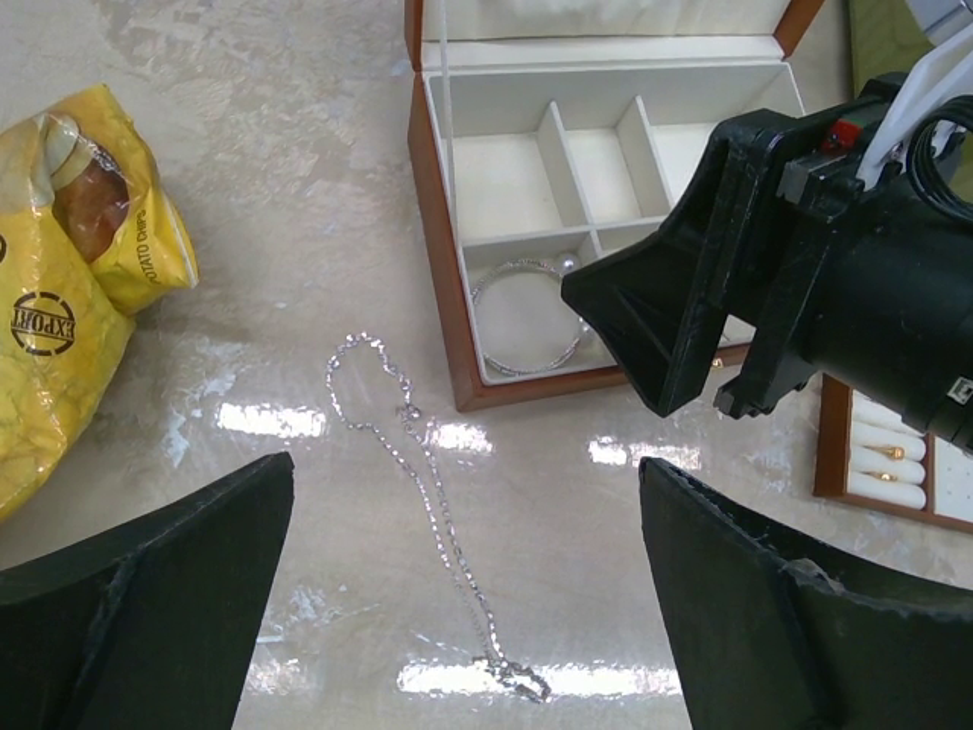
### Would the yellow snack bag located at (96, 244) have to move leftward in the picture to reach its centre?
no

### Assuming grippers parked at each side edge of the image and the closer one picks things up, will the right gripper pick up the yellow snack bag located at (96, 244)?
no

